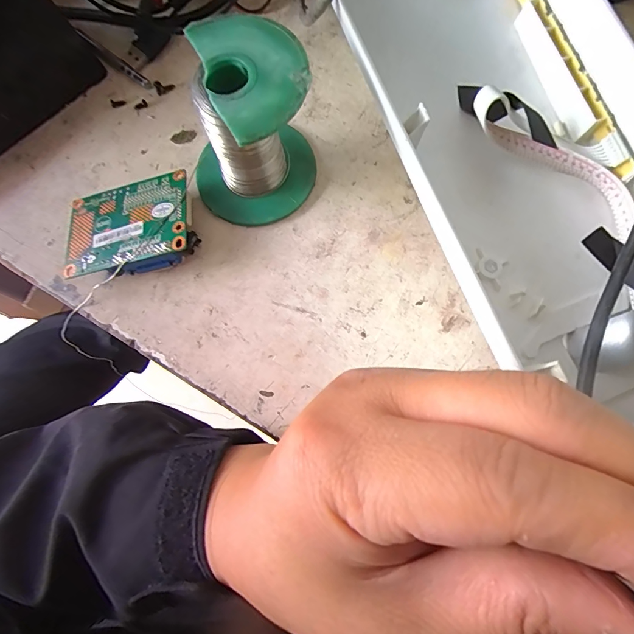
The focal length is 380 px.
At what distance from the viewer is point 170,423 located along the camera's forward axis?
178 millimetres

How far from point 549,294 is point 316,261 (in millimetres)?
114

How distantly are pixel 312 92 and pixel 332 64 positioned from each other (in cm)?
2.5

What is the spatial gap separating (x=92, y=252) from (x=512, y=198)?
0.215 meters

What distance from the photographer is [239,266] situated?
8.19 inches

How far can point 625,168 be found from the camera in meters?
0.176

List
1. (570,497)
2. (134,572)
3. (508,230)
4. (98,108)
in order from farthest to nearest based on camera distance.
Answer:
(98,108) > (508,230) > (134,572) > (570,497)

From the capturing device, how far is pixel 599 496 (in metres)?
0.068

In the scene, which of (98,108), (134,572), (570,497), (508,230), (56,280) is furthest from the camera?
(98,108)

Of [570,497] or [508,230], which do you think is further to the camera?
[508,230]

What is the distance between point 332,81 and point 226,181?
0.095m

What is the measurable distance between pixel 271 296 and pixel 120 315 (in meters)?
0.082

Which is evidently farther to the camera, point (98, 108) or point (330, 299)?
point (98, 108)

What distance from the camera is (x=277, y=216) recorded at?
21.2cm

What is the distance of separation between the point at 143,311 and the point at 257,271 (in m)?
0.065

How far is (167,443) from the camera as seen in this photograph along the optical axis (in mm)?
165

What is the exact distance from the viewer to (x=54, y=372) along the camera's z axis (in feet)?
1.323

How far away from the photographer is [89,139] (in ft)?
0.758

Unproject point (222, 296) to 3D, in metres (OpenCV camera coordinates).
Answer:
(-0.051, -0.011, 0.203)

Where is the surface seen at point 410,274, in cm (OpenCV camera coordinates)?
(5.1, -2.3, 20.4)

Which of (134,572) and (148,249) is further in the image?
(148,249)

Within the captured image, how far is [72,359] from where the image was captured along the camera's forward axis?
16.25 inches

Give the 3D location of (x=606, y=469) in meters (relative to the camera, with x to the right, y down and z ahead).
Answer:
(0.058, 0.031, 0.075)
